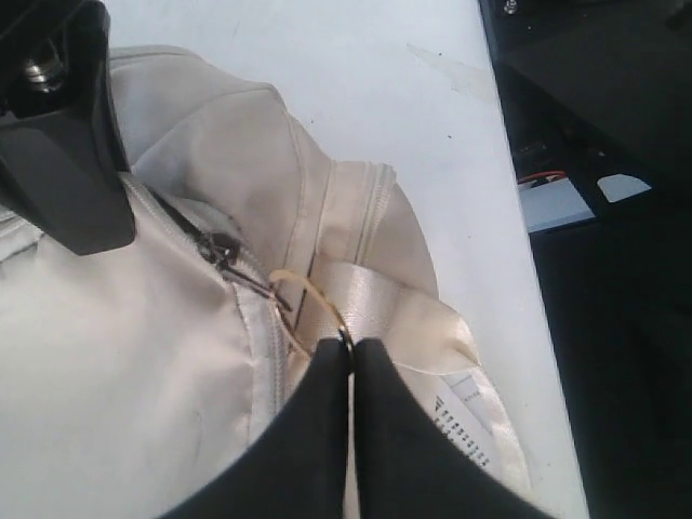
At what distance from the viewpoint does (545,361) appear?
12.78 inches

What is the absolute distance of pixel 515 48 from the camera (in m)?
0.366

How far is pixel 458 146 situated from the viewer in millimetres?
361

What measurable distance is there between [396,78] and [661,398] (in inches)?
13.42

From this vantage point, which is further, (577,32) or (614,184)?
(614,184)

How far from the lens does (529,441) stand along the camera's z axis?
315 mm

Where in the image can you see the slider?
[222, 252]

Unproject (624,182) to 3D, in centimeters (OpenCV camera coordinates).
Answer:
(25.8, -4.9, 49.5)

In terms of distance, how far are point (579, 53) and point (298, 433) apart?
0.368 m

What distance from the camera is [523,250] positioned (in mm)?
341

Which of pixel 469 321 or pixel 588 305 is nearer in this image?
pixel 469 321

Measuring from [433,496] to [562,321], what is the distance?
545mm

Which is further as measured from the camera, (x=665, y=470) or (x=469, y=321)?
(x=665, y=470)

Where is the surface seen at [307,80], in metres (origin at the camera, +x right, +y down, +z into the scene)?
(-0.027, -0.111, 0.382)

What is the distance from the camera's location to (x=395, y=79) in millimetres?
376

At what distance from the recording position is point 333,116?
0.375 m

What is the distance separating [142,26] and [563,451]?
1.330 ft

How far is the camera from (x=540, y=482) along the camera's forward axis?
0.309 metres

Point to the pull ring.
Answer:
(314, 292)
